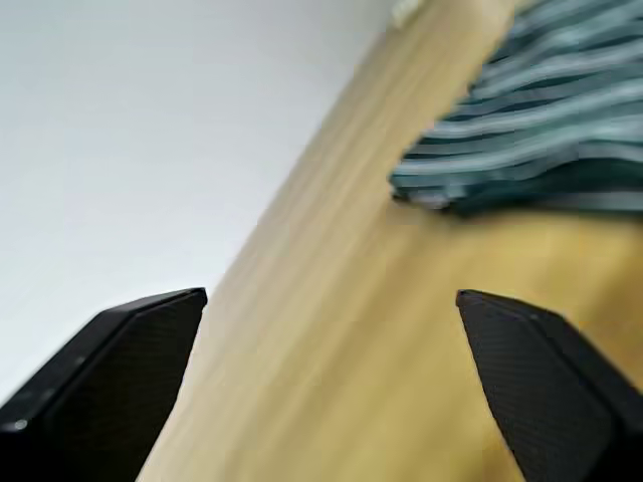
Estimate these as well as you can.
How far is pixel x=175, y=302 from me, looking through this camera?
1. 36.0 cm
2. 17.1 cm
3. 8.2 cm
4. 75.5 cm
3. 8.2 cm

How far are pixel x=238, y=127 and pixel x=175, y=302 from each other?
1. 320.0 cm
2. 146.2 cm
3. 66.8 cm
3. 66.8 cm

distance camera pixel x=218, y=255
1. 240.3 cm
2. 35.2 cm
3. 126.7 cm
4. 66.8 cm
4. 66.8 cm

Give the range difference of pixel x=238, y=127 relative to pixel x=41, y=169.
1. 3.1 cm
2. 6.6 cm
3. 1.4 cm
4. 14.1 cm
4. 14.1 cm

